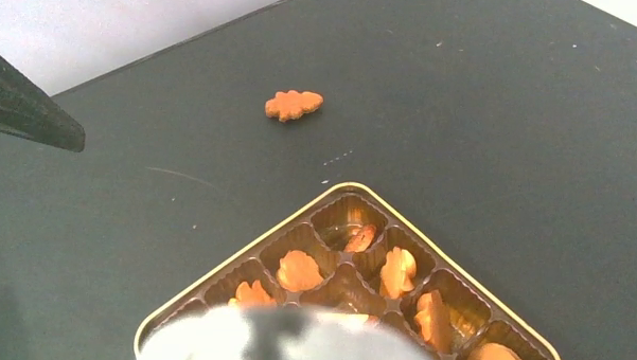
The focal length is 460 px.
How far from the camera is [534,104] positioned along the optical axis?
44.0cm

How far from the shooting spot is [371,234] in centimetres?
31.3

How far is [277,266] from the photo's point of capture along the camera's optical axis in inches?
12.20

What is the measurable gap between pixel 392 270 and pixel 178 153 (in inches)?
9.53

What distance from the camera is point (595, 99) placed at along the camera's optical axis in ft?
1.437

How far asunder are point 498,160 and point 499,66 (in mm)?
133

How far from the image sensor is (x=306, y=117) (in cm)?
45.2

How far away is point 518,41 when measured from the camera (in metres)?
0.502

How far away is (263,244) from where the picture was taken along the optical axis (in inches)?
11.87

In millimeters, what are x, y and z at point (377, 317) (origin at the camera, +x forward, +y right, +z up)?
(272, 35, -82)

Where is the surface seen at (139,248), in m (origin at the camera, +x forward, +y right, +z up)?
(0.369, -0.145, -0.055)

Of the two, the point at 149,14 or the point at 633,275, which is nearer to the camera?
the point at 633,275

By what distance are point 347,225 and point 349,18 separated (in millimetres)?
315

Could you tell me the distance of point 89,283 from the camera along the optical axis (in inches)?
13.90

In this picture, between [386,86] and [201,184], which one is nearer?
[201,184]

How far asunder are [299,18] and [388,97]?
0.594ft

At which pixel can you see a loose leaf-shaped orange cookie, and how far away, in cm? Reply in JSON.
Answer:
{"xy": [295, 105], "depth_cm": 44.6}

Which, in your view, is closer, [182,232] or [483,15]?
[182,232]
